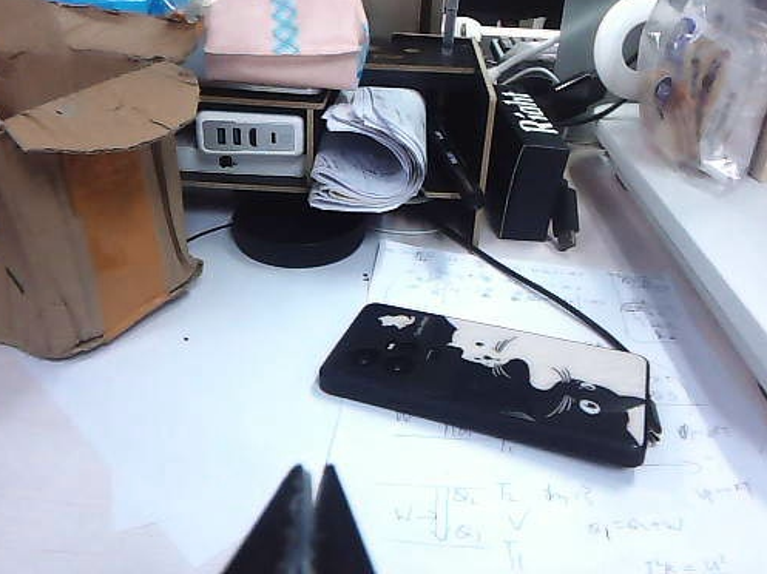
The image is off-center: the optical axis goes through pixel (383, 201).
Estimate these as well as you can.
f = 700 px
Prompt: Where is the phone located with respect to the camera? Answer as x, y, z in m, with axes x right, y down, z forward.
Response: (0.072, 0.097, 0.364)

